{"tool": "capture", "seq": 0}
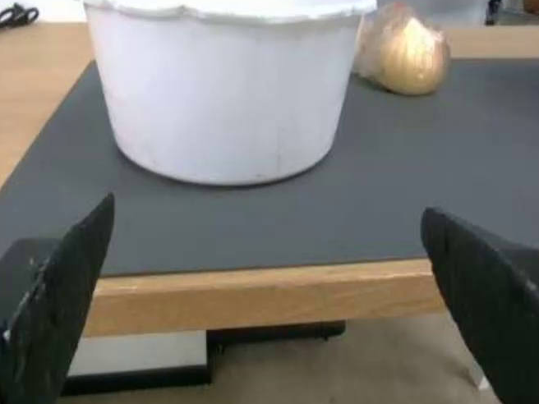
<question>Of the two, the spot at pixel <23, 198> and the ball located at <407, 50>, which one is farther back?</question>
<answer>That's the ball located at <407, 50>.</answer>
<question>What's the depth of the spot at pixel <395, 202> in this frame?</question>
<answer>Maybe 30.9 centimeters.</answer>
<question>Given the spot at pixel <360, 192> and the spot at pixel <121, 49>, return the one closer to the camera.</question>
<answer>It looks like the spot at pixel <121, 49> is nearer.</answer>
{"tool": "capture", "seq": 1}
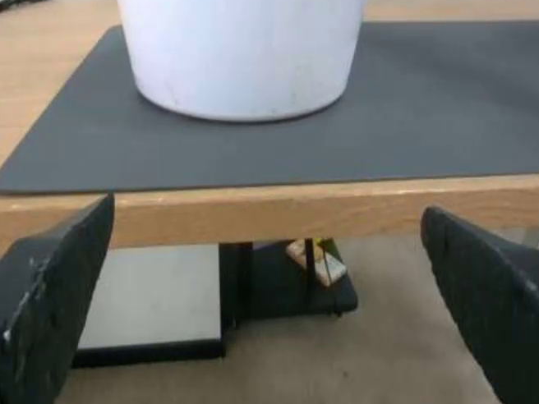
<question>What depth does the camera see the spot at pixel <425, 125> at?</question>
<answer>34.0 centimeters, roughly.</answer>
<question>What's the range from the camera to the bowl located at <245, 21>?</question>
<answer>Approximately 27.8 centimeters.</answer>
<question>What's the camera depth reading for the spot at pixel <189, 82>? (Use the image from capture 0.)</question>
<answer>Approximately 25.9 centimeters.</answer>
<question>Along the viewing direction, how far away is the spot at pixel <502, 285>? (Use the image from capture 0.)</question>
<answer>Maybe 9.8 centimeters.</answer>
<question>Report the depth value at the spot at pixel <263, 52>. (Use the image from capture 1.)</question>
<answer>Its depth is about 29.3 centimeters.</answer>
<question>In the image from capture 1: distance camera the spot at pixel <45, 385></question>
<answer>About 8.6 centimeters.</answer>
